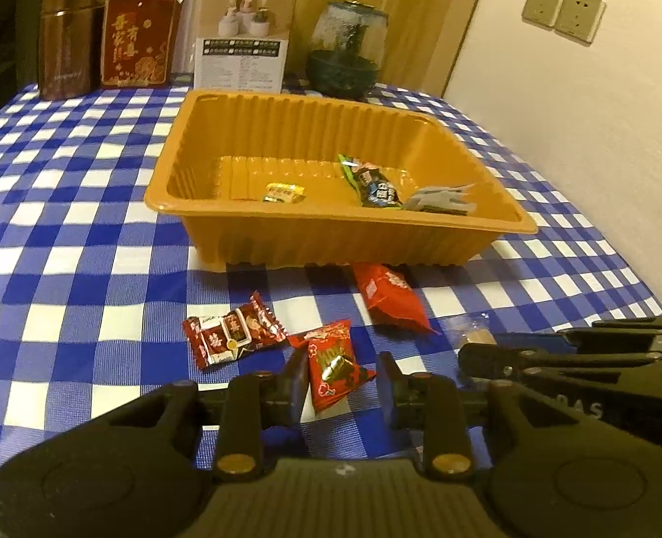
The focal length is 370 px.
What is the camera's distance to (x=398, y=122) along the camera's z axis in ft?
1.225

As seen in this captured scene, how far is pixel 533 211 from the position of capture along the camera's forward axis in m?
0.422

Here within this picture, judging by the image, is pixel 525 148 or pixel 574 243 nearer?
pixel 574 243

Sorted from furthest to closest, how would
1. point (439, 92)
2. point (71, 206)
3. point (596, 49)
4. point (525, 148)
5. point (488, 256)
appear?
point (439, 92) → point (525, 148) → point (596, 49) → point (488, 256) → point (71, 206)

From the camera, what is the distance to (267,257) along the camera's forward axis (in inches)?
9.53

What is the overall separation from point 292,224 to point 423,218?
7.8 cm

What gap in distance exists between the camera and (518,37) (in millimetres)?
513

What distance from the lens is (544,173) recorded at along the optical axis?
0.524 m

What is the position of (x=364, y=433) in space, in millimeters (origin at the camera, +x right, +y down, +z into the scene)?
(17, 85, 176)

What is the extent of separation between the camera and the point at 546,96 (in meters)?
0.489

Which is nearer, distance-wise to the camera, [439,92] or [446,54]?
[446,54]

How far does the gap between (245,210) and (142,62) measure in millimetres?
433

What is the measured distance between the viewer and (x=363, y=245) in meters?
0.245

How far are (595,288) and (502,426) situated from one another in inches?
13.93

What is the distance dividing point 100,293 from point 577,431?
245mm

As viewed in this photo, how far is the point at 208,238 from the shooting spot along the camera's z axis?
0.705 feet

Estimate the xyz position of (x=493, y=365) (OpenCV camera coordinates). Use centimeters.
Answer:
(8.1, 4.8, 16.6)
